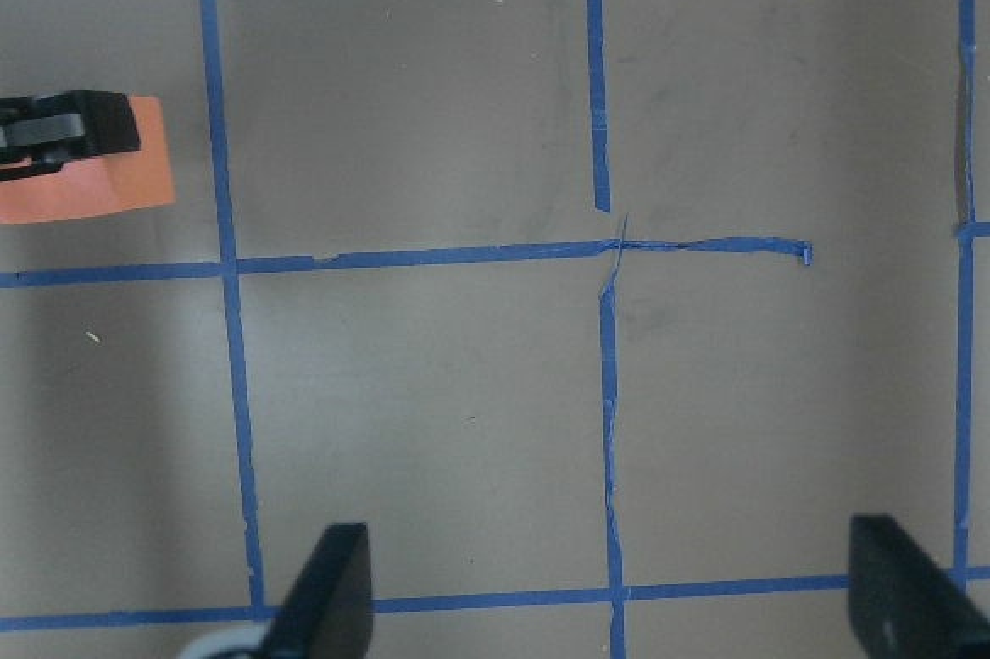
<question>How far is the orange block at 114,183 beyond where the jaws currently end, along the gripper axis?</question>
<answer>9.9 inches.</answer>
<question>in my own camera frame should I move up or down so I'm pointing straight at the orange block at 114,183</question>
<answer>Up.</answer>
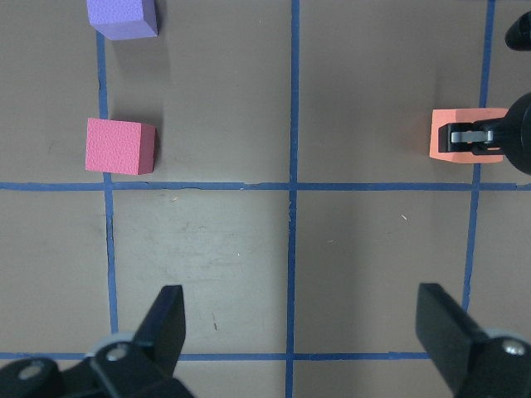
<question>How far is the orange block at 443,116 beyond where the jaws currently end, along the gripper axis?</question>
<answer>13.0 inches.</answer>
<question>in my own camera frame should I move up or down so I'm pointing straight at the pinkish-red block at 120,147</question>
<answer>Up.</answer>
